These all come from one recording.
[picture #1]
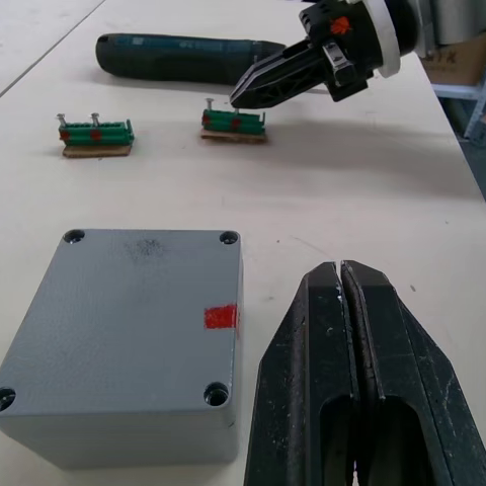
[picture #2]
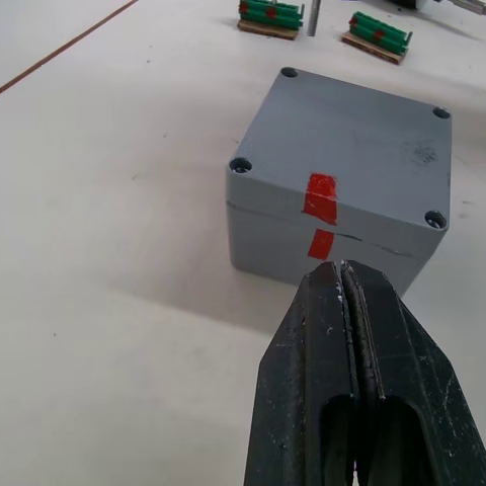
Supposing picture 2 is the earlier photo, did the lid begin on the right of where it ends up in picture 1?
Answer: Yes.
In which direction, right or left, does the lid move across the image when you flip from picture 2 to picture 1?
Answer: Left.
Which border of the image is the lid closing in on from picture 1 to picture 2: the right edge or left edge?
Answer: Right edge.
